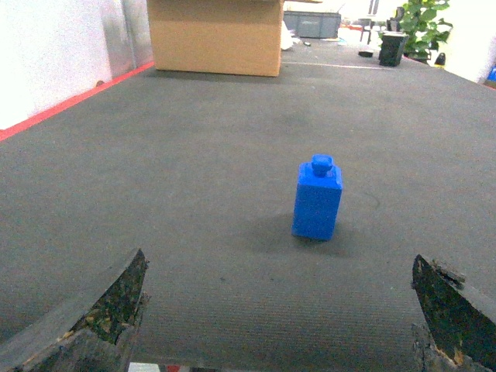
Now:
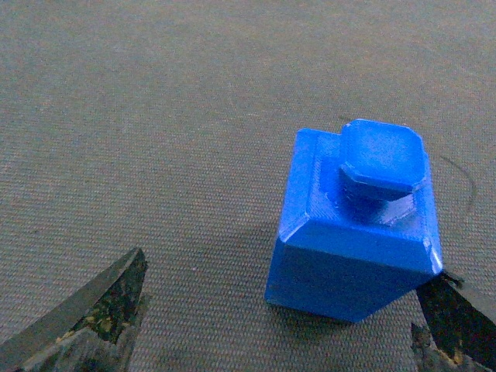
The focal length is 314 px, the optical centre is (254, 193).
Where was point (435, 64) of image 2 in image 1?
[364, 160]
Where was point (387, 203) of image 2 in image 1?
[326, 173]
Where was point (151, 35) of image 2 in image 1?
[220, 150]
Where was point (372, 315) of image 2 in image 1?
[335, 236]
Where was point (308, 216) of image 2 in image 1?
[304, 176]
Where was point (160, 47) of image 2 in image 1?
[226, 155]
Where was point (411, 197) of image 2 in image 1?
[330, 173]
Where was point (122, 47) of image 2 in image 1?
[207, 155]
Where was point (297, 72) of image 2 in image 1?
[295, 164]
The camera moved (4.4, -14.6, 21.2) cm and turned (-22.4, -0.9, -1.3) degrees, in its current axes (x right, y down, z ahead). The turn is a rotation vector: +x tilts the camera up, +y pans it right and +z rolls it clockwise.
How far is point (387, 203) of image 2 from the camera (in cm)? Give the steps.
In image 1: (326, 173)
Lens distortion: small
Without the rotation = (326, 173) rotated by (22.4, 0.9, 1.3) degrees = (341, 41)
Parallax in y = 41 - 203 = -162 px
Pixels from centre = 41 - 193 = -152 px
Depth = (focal length * move down - pixels from centre * move ahead) / parallax = (314 * (-14.6) - (-152) * 21.2) / (-162) = (-4584.4 - (-3222.4)) / (-162) = -1362 / (-162) = 8.4 cm
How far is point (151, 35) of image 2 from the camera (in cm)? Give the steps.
In image 1: (220, 150)
Lens distortion: small
Without the rotation = (220, 150) rotated by (22.4, 0.9, 1.3) degrees = (223, 10)
Parallax in x = 223 - 151 = 72 px
Pixels from centre = 223 - 254 = -31 px
Depth = (focal length * move right - pixels from centre * move ahead) / parallax = (314 * 4.4 - (-31) * 21.2) / 72 = (1381.6 - (-657.2)) / 72 = 2038.8 / 72 = 28.3 cm
